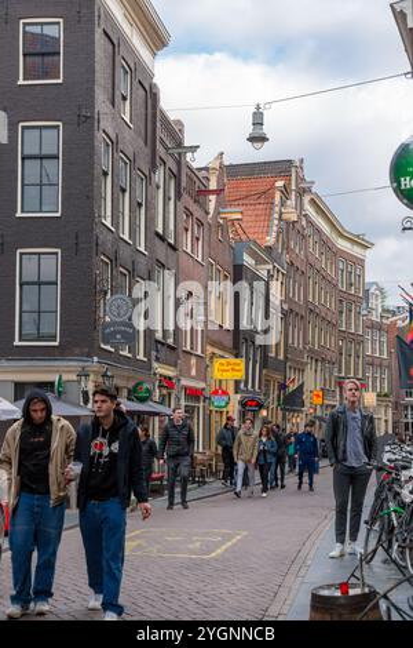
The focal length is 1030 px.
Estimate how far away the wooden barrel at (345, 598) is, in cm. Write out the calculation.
Edge pixels: (309, 601), (378, 601)
Real size ≈ 36.6 cm
Size in pixels = 378 − 309 = 69 px
Depth = focal length × real size ÷ size in pixels = 1030 × 36.6 ÷ 69 = 546.3 cm
